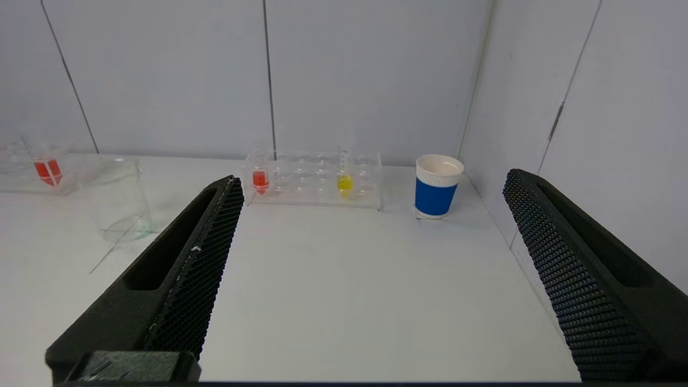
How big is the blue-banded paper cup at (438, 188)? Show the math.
Actual size ≈ 10.9 cm
Endpoints: (438, 218), (440, 154)
Apparent size = sqrt((440 - 438)^2 + (218 - 154)^2) = 64 px
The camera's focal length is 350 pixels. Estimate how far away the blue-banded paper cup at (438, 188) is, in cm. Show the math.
Distance = focal length * actual size / apparent size = 350 * 10.9 / 64 = 59.6 cm
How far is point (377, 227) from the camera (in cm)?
57.2
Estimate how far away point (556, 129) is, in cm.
43.7
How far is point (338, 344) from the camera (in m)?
0.388
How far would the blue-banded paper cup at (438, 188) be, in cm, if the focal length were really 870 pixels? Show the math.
Distance = focal length * actual size / apparent size = 870 * 10.9 / 64 = 148.2 cm
